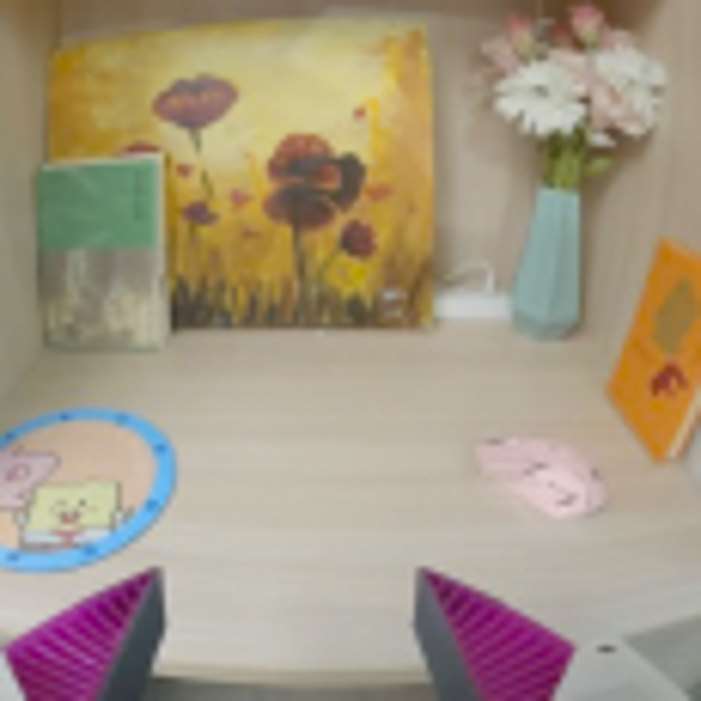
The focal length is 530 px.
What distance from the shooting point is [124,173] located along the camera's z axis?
0.569 metres

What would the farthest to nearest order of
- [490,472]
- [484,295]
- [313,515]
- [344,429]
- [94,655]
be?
[484,295], [344,429], [490,472], [313,515], [94,655]

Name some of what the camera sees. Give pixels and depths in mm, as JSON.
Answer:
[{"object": "pale wooden desk", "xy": [301, 545], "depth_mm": 377}, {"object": "flower painting", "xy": [240, 173], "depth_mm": 617}, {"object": "pale blue vase", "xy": [551, 259], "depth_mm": 615}]

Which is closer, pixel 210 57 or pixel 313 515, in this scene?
pixel 313 515

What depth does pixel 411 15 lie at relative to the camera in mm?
597

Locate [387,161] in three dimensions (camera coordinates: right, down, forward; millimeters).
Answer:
(49, -228, 618)

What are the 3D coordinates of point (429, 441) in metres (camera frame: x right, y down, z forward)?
(0.076, 0.085, 0.494)

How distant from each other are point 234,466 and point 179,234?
328mm

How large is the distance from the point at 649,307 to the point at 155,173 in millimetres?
567

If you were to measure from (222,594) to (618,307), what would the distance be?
0.562 metres

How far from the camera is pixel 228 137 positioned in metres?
0.603

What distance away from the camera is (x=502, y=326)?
712 mm

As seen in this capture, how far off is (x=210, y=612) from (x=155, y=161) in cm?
49.0

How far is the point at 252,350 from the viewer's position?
63.4cm

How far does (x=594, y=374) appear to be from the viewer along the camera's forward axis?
0.615 m

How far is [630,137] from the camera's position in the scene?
0.549 meters

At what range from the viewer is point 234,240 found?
2.101ft

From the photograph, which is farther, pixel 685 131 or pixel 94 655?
pixel 685 131
